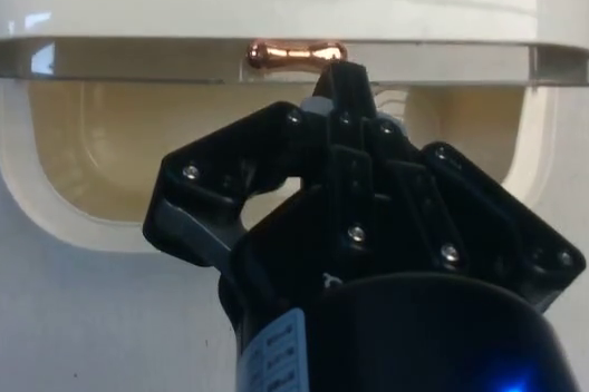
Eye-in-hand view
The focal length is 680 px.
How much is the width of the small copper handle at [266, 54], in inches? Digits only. 0.5
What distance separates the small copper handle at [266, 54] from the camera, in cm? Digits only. 30.5
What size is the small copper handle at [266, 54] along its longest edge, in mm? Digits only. 45
